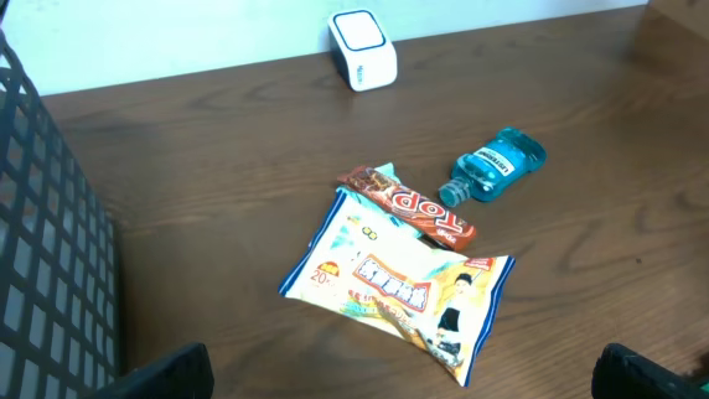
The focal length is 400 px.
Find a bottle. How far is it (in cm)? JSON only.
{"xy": [511, 156], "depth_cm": 55.5}
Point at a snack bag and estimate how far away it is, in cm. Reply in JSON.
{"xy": [412, 289], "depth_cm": 42.1}
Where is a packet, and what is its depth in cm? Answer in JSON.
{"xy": [400, 200], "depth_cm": 48.5}
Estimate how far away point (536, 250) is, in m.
0.504
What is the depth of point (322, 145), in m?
0.598
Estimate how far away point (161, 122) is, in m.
0.610
